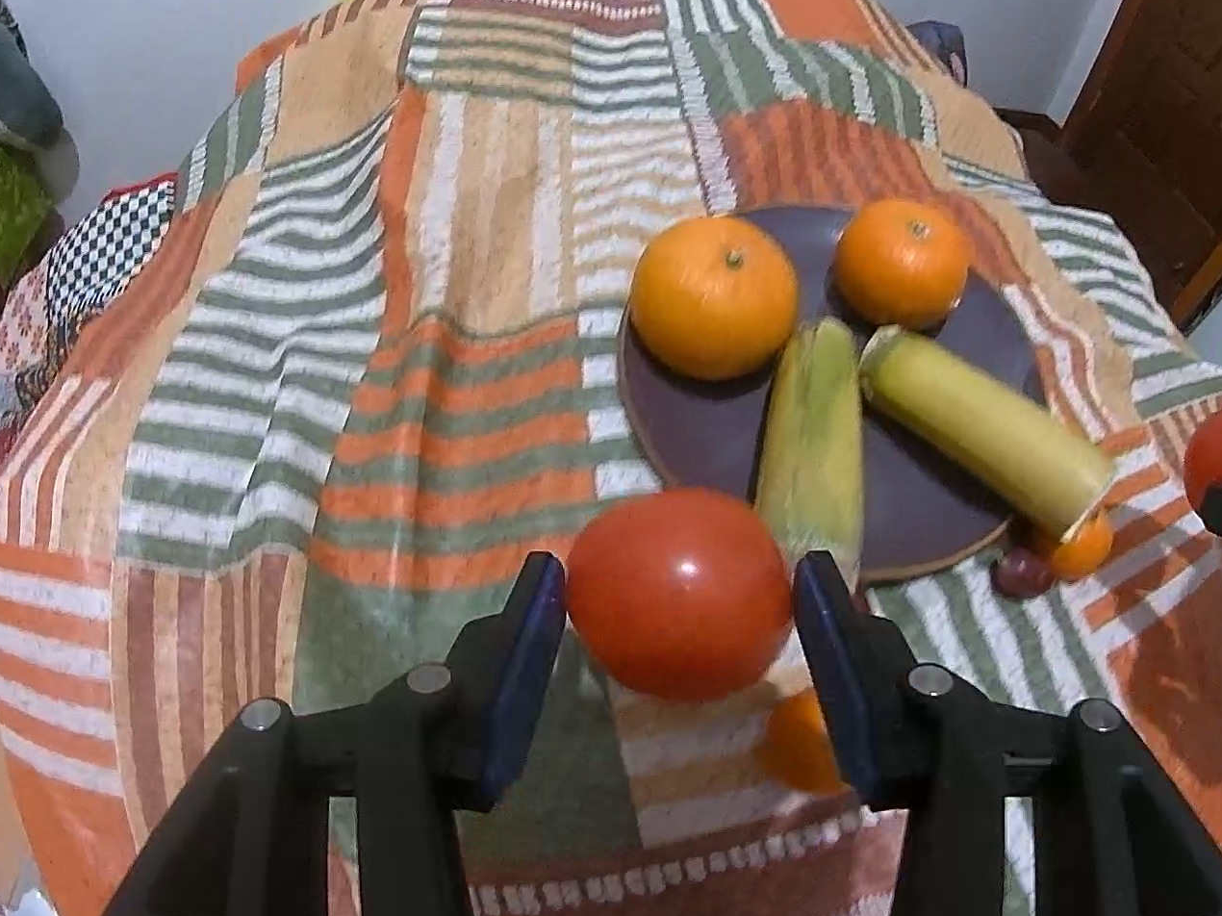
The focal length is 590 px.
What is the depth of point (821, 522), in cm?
16.4
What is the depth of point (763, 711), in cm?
17.5
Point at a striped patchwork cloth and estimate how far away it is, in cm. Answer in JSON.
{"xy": [298, 448], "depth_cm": 19.2}
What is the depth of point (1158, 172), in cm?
135.7
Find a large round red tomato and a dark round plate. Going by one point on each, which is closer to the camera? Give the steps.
Large round red tomato: at (678, 583), depth ≈ 10.1 cm
Dark round plate: at (929, 514), depth ≈ 21.4 cm
Depths: 10.1 < 21.4
Closer: large round red tomato
